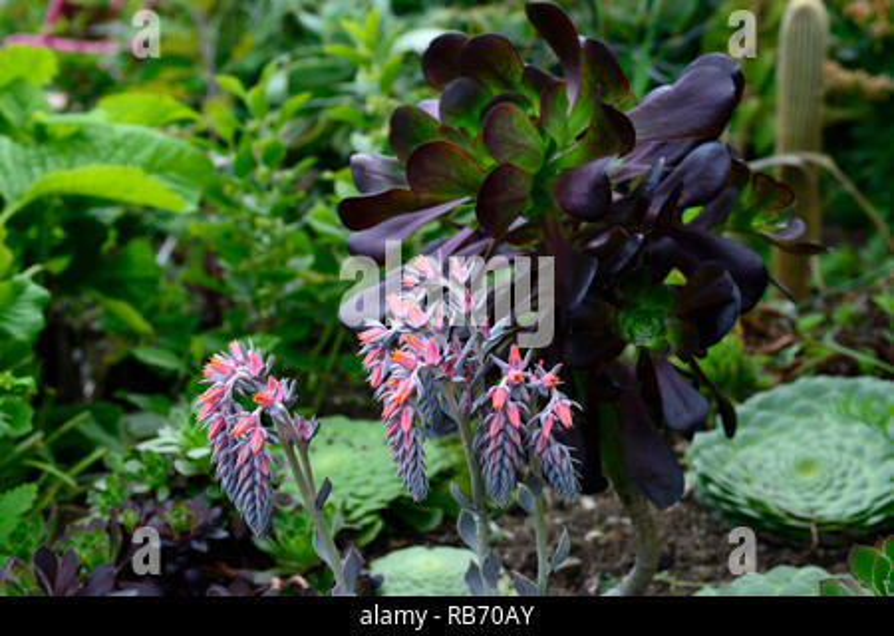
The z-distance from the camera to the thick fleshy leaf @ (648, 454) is 44 in.
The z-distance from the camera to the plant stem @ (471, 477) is 39 in.
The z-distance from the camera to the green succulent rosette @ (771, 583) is 47 in.
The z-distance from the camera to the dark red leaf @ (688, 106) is 42 in.
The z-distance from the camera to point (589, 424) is 44 in.
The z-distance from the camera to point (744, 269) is 44 in.
